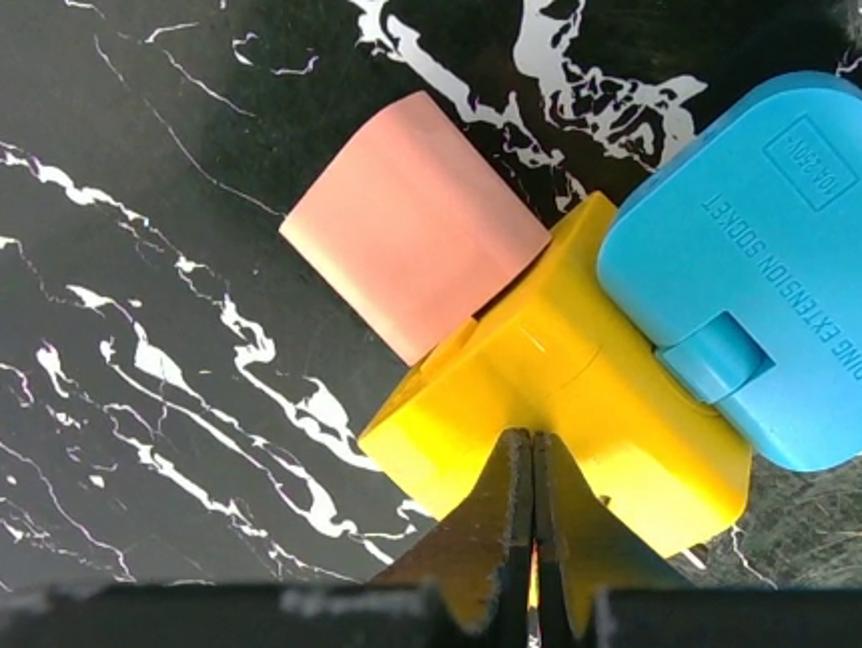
(1) Should the socket go down or up in the frame in order to reach the blue plug at (818,271)?
Solution: up
(2) The blue plug at (818,271) stays where it is. Does the socket need to be moved left or right to reach it?
Solution: right
(3) left or right: which way does the pink plug at (411,221) go to reach the socket?
Solution: right
(4) The pink plug at (411,221) wider than 18 millimetres?
Solution: yes
(5) The pink plug at (411,221) is the goal: which vertical direction on screen gets the socket there?
Solution: up
